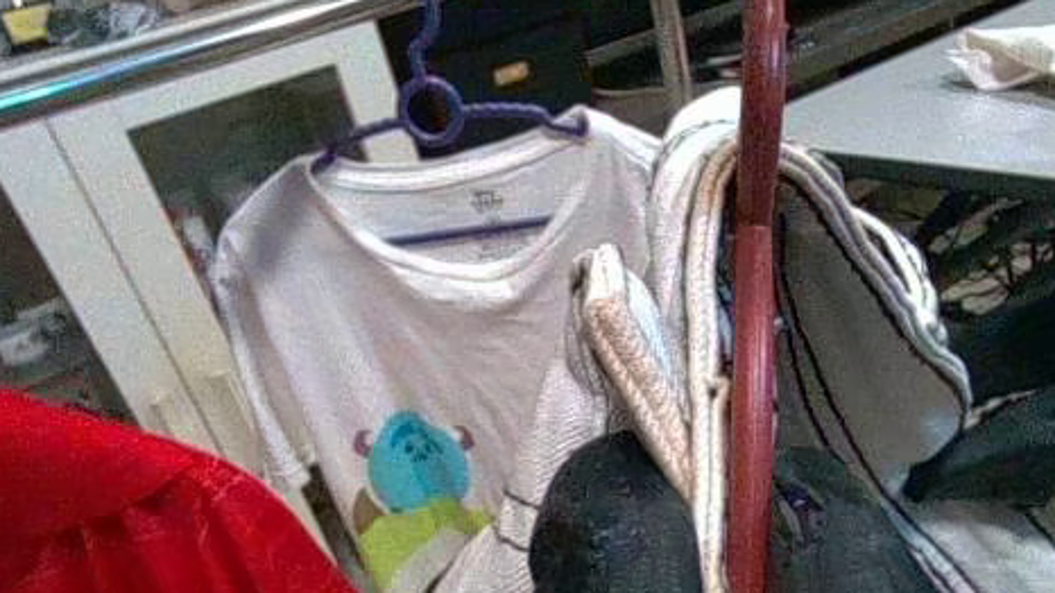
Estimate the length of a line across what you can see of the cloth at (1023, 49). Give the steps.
True size ≈ 5.0 cm
Edges: (1023, 28), (1023, 84)
Size in pixels = 84 - 28 = 56 px
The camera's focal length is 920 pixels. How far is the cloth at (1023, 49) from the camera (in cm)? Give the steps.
Depth = focal length × true size / size in pixels = 920 × 5.0 / 56 = 82.1 cm
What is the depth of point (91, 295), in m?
0.926
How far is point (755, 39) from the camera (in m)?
0.087
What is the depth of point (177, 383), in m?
1.004
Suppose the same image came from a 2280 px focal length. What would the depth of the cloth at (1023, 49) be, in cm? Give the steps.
Depth = focal length × true size / size in pixels = 2280 × 5.0 / 56 = 203.6 cm
